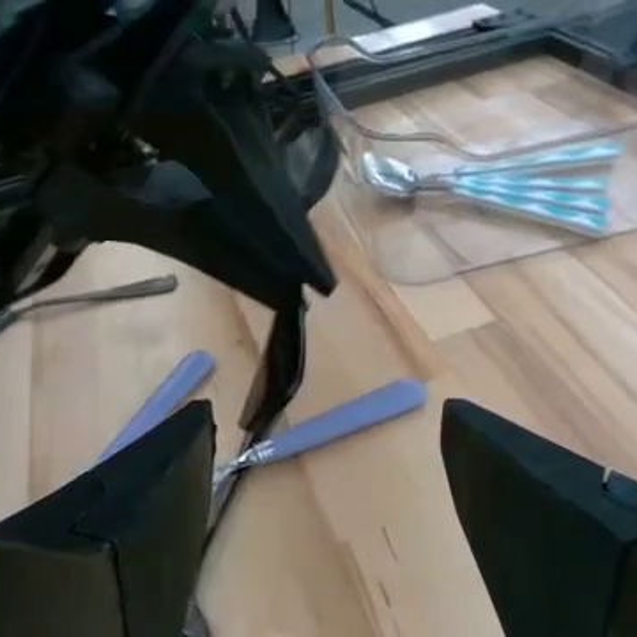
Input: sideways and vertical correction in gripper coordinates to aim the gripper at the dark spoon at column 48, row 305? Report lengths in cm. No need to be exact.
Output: 18 cm to the left, 8 cm down
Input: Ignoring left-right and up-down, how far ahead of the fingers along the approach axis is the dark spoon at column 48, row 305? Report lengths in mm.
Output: 291 mm
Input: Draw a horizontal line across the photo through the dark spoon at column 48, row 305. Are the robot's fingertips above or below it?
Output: below
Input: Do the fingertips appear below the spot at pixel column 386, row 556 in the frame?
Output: no
